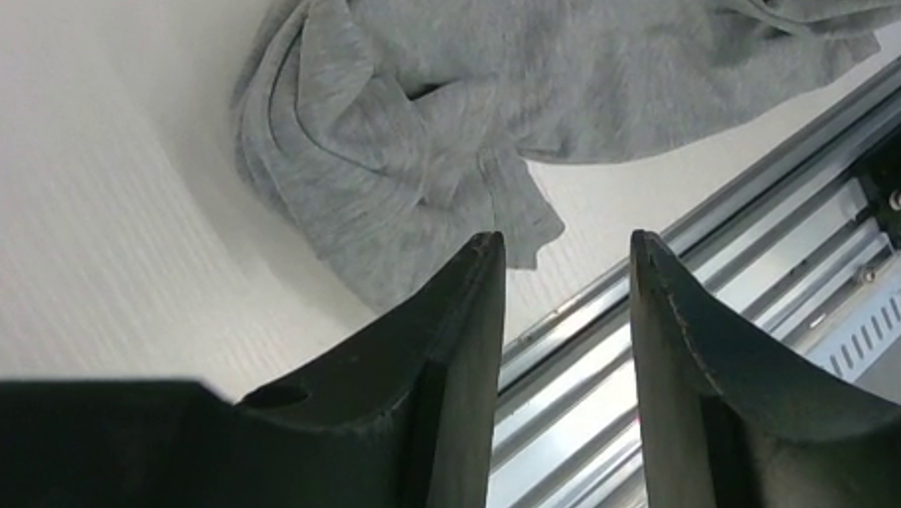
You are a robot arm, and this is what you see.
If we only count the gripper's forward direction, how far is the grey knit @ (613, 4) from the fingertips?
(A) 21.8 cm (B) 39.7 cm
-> A
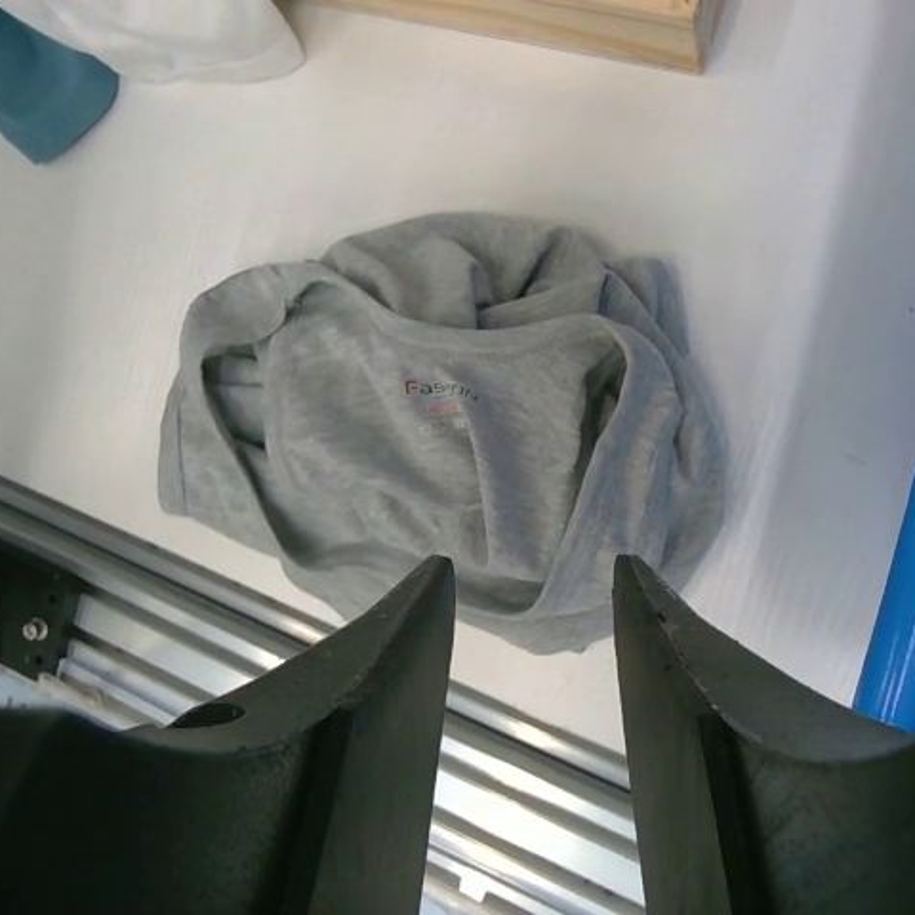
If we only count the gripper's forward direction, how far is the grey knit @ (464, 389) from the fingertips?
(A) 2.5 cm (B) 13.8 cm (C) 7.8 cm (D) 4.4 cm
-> B
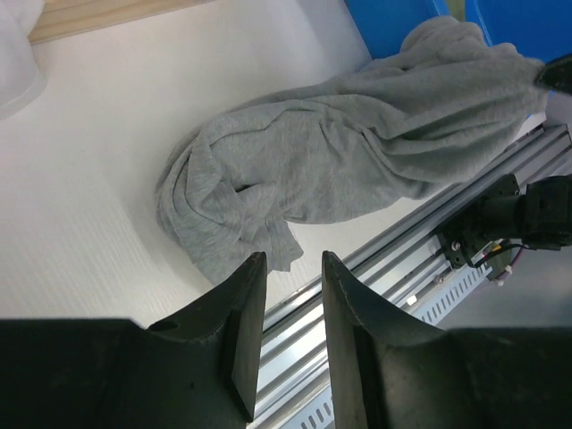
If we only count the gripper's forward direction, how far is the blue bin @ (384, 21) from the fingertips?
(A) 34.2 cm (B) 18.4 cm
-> A
